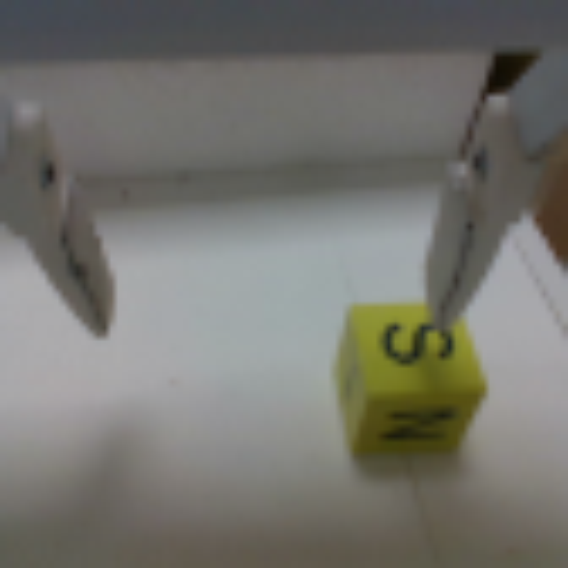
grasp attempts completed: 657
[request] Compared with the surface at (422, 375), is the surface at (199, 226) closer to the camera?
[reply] no
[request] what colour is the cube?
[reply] Yellow
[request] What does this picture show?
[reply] It shows an open gripper above a pale surface with a lettered cube on it.
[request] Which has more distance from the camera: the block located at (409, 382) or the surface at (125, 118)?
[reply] the surface at (125, 118)
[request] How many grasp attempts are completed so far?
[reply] 657 grasp attempts have been completed.
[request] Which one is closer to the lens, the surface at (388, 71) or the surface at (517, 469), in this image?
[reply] the surface at (517, 469)
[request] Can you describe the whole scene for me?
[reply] Two pale gripper fingers reach in from the left and right, open over a white surface. A cube with dark letters on it sits toward the right, near the tip of the right finger. A pale wall or raised edge runs across the back, and the image is fairly blurry.
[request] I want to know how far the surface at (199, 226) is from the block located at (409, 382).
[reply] 11.2 cm
